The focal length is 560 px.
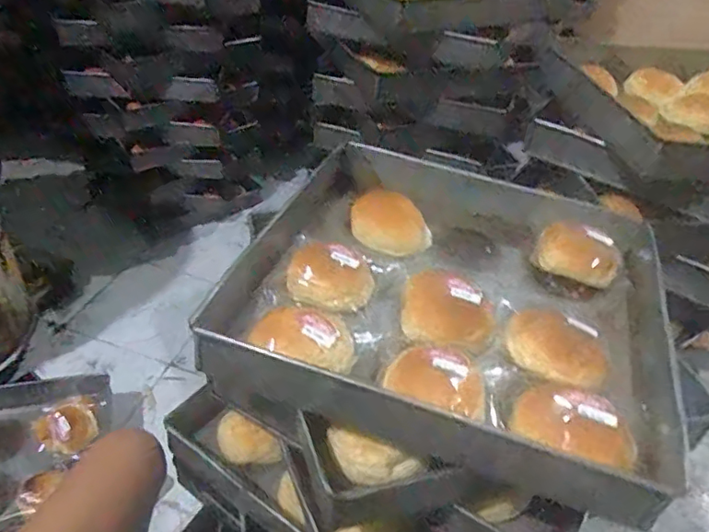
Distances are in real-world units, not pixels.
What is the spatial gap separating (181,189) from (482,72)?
81.2cm

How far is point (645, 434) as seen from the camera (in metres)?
0.485

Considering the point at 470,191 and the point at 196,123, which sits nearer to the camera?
the point at 470,191

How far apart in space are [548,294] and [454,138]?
0.567 m

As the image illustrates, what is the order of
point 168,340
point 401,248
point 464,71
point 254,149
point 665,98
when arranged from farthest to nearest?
point 254,149 > point 168,340 > point 464,71 > point 665,98 > point 401,248

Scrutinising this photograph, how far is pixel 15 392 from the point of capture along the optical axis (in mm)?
987

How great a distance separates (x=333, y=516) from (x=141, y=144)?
1.111 m

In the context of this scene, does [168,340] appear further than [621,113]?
Yes

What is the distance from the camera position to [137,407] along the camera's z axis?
3.728 feet

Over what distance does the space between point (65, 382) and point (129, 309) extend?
30.0cm

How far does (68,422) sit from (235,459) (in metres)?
0.449

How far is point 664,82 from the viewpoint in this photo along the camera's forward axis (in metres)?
0.945

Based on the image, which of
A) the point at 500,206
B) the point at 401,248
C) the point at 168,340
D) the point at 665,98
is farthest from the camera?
the point at 168,340

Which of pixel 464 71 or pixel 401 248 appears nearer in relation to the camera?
pixel 401 248

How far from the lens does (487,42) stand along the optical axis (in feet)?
3.465

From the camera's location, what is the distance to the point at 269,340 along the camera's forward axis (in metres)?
0.481

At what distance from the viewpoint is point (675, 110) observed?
3.029ft

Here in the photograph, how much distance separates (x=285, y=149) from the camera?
5.431 ft

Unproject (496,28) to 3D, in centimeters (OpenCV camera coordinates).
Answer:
(25.7, -43.3, 105.1)

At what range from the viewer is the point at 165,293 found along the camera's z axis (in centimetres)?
134.2

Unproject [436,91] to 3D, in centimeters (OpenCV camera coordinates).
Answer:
(15.4, -33.1, 108.5)

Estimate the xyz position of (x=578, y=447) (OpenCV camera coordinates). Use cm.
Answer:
(17.6, 14.4, 44.7)

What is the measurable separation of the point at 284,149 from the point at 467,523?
4.380 feet
